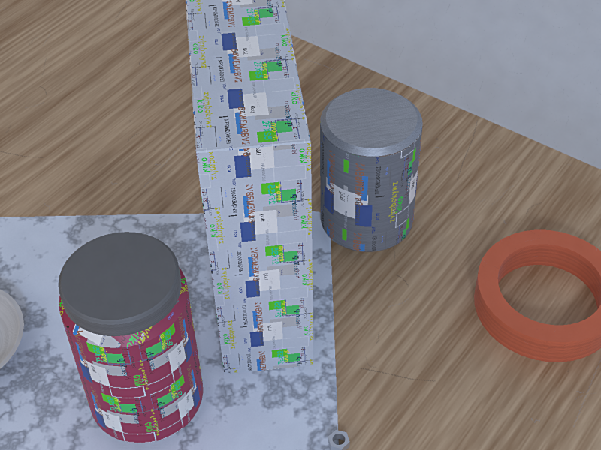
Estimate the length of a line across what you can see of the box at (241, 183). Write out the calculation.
Physical size ≈ 6.3 cm
Endpoints: (200, 187), (310, 177)
Apparent size = √((310 − 200)² + (187 − 177)²) = 110 px
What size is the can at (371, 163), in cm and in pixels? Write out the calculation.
Physical size ≈ 12.6 cm
Endpoints: (371, 88), (371, 251)
Apparent size = 251 − 88 = 163 px
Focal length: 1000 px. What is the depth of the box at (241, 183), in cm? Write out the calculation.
Distance from the camera = focal length × physical size ÷ apparent size = 1000 × 6.3 ÷ 110 = 57.3 cm
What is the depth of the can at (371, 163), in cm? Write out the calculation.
Distance from the camera = focal length × physical size ÷ apparent size = 1000 × 12.6 ÷ 163 = 77.3 cm
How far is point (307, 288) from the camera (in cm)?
64.5
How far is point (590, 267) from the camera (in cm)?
74.3
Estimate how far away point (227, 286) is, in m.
0.64
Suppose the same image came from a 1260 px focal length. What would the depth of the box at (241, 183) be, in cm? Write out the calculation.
Distance from the camera = focal length × physical size ÷ apparent size = 1260 × 6.3 ÷ 110 = 72.2 cm
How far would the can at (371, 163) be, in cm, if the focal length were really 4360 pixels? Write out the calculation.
Distance from the camera = focal length × physical size ÷ apparent size = 4360 × 12.6 ÷ 163 = 337.0 cm
